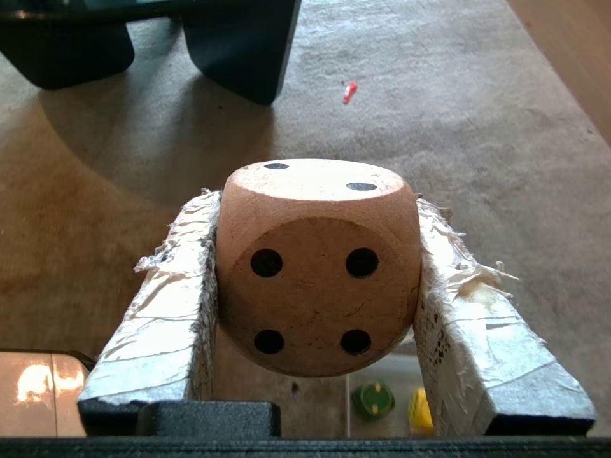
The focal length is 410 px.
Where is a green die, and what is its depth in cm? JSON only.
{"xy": [373, 399], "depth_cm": 60.4}
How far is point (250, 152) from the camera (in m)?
0.876
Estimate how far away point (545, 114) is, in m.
0.936
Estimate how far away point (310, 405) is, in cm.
65.1
